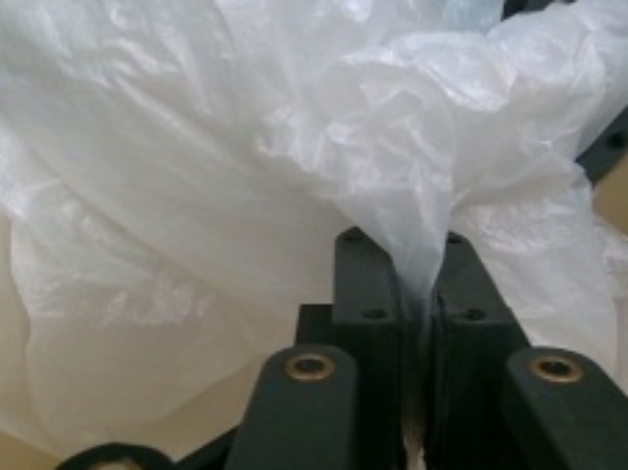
Q: How far back from the lens is the bag seen at (x=289, y=95)?
A: roughly 9.6 cm
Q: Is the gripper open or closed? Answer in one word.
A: Closed
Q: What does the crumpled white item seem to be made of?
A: It seems to be made of thin, slightly see-through plastic.
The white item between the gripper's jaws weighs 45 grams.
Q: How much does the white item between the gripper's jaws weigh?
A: 45 grams
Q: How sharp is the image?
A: The image is somewhat soft and low in resolution, without much fine detail.
